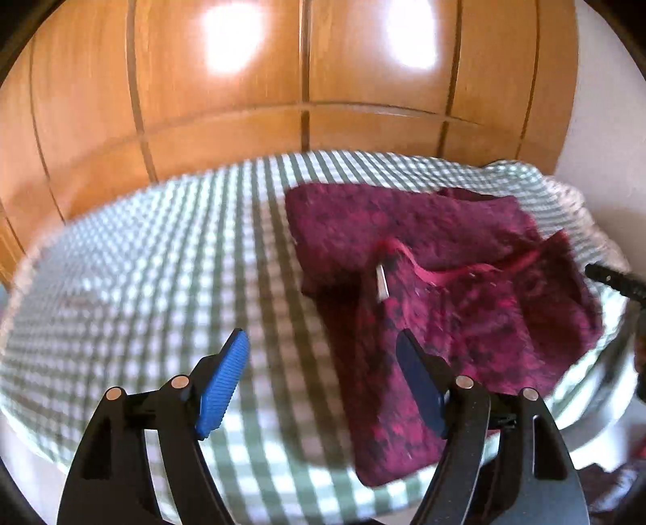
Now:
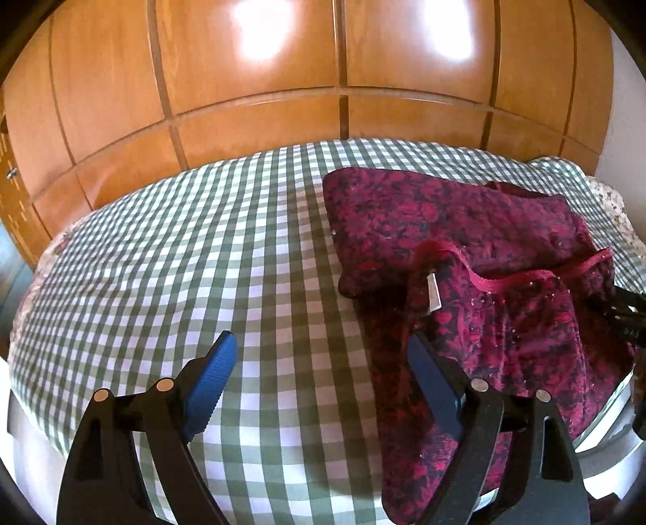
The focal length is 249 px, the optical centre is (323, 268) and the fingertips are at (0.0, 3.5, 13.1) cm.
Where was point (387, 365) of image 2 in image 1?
[346, 352]
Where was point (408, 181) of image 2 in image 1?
[361, 193]
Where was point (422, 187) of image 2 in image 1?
[374, 197]
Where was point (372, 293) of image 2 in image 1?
[329, 291]
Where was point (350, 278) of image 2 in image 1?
[310, 280]
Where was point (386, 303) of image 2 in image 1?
[342, 299]
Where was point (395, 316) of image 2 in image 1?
[350, 309]
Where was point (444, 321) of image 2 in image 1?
[392, 309]
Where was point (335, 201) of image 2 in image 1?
[296, 213]
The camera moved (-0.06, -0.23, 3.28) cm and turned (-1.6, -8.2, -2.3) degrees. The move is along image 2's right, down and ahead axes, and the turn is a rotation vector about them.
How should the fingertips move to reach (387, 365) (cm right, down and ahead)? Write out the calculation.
In image 1: (346, 352)
Lens distortion: too large to triangulate
Depth by eye ≈ 16.6 cm
Right of the camera ≈ 4.6 cm
Down from the camera ≈ 7.0 cm
From the fingertips = (right, down, depth) − fingertips = (4.6, 7.0, 16.6) − (0.0, 3.5, 13.1) = (4.6, 3.5, 3.5) cm
Would the fingertips close on that exact spot? no
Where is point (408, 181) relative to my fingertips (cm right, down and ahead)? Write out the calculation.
In image 1: (361, 193)
Lens distortion: small
Corrected for the turn = (361, 193) rotated by (1.6, 8.2, 2.3) degrees = (402, 185)
Disparity in x = 402 − 408 = -6 px, too small to triangulate
Depth by eye ≈ 24.7 cm
Right of the camera ≈ 9.1 cm
Down from the camera ≈ -9.4 cm
From the fingertips = (right, down, depth) − fingertips = (9.1, -9.4, 24.7) − (0.0, 3.5, 13.1) = (9.1, -12.9, 11.6) cm
Would the fingertips close on that exact spot? no
